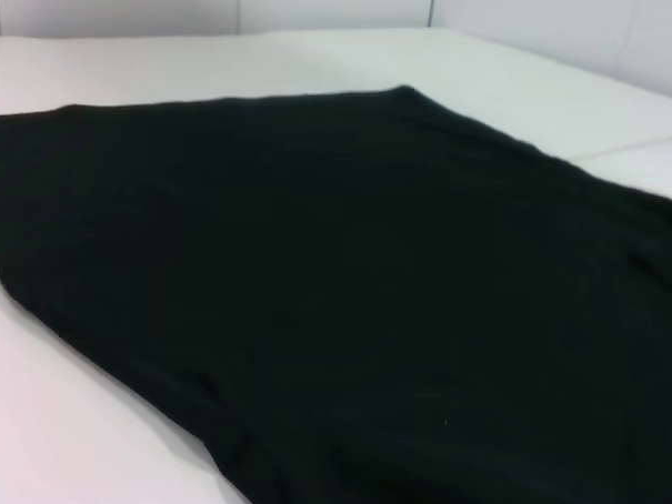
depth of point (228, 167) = 554mm
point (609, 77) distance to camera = 1064mm
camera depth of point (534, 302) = 421mm
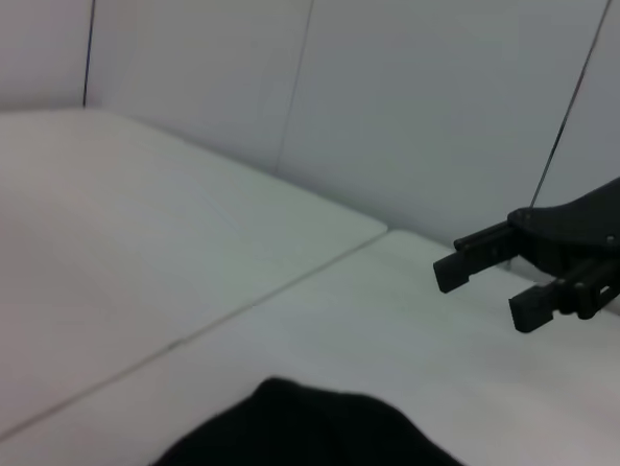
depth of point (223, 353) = 517mm
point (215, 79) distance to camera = 1005mm
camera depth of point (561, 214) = 442mm
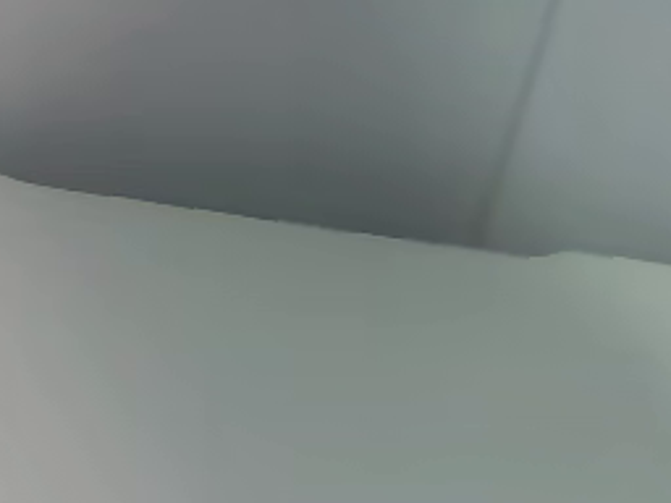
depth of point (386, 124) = 936mm
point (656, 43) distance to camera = 982mm
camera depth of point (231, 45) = 883mm
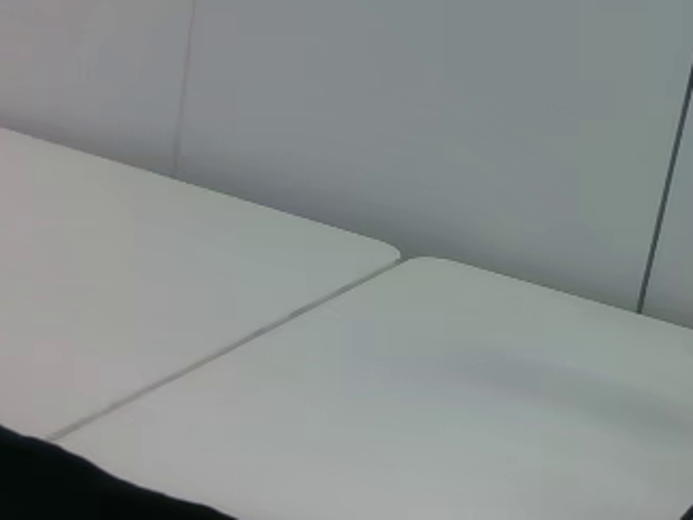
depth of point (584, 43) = 881mm
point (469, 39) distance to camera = 912mm
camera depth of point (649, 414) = 708mm
